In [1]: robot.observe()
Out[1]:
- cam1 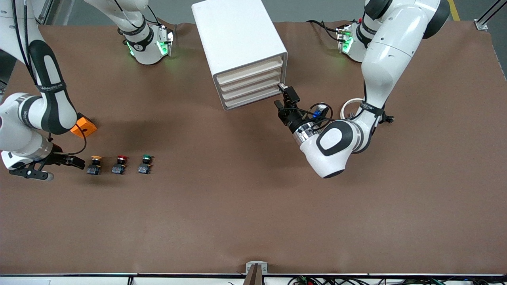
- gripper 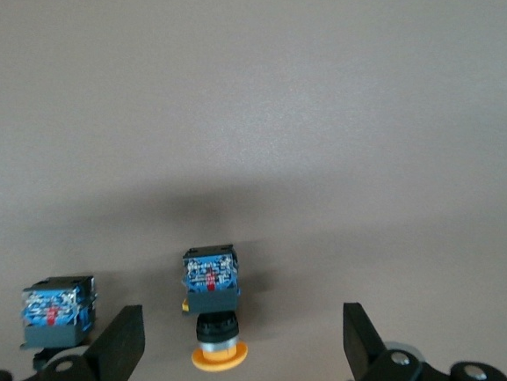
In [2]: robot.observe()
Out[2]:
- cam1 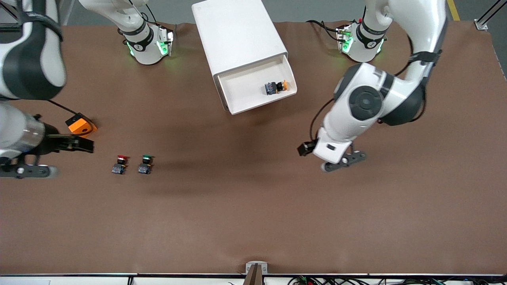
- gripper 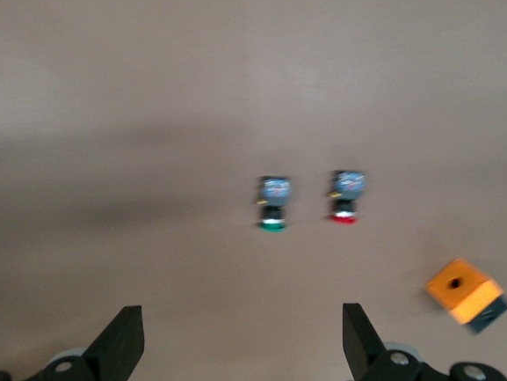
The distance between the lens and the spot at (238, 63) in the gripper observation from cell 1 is 9.5 inches.
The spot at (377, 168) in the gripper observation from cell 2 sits 20.2 inches from the camera.
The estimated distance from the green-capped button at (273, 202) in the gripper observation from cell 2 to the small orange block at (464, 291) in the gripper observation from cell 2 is 12.7 inches.
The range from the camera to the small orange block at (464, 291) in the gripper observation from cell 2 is 19.7 inches.
